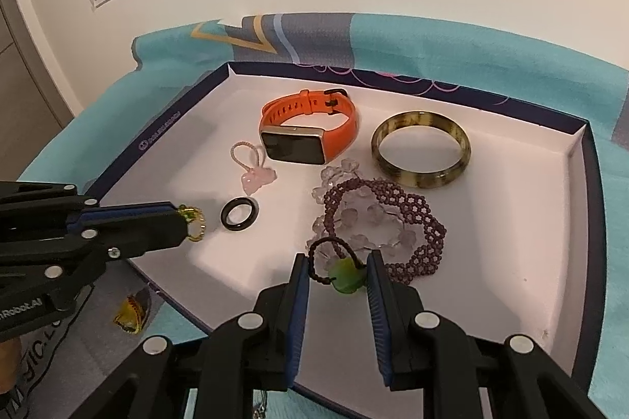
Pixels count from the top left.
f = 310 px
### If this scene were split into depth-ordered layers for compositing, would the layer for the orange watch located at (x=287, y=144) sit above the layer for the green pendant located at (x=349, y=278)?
no

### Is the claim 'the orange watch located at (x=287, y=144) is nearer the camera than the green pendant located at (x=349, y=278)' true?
no

